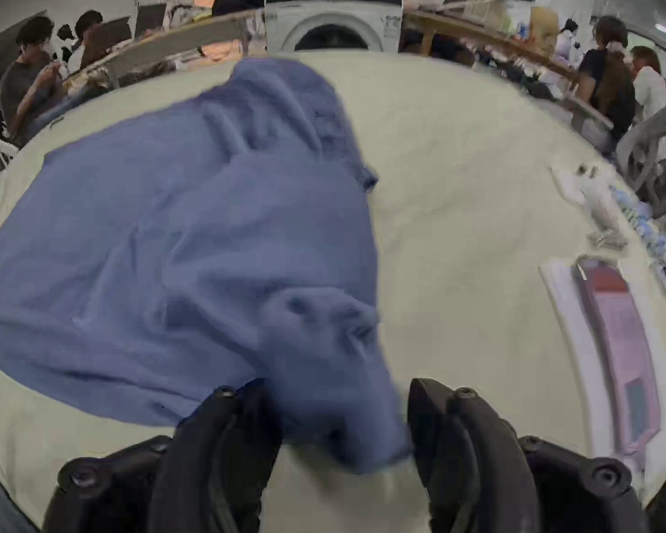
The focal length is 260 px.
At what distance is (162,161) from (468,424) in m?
0.314

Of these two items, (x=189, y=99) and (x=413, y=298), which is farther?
(x=189, y=99)

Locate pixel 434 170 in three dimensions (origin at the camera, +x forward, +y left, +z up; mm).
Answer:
(221, -94, 89)

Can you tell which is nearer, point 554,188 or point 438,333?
point 438,333

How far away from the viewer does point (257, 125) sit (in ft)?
0.769

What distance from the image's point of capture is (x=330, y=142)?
226mm

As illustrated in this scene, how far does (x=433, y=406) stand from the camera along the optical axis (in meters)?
0.080

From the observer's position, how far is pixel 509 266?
159mm

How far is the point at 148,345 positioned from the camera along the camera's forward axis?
4.83 inches

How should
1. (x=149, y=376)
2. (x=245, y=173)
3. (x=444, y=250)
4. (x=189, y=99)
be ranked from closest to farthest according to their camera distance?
(x=149, y=376) → (x=444, y=250) → (x=245, y=173) → (x=189, y=99)

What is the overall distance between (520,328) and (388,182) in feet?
0.492

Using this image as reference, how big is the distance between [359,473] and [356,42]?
1.350 m

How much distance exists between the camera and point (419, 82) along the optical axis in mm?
412

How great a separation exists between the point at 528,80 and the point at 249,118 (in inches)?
170.46

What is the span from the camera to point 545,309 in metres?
0.138

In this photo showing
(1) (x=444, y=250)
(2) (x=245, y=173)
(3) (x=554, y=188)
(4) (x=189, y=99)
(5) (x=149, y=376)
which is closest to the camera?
(5) (x=149, y=376)

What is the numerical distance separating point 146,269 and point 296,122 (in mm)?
185

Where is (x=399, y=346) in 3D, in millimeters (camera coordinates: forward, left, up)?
(129, -34, -42)

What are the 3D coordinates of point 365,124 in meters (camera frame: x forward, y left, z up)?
(0.269, -0.036, 0.162)

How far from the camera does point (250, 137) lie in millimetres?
230

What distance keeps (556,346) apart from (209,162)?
12.38 inches

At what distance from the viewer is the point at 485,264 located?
0.160 meters

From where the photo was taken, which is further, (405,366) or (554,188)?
(554,188)
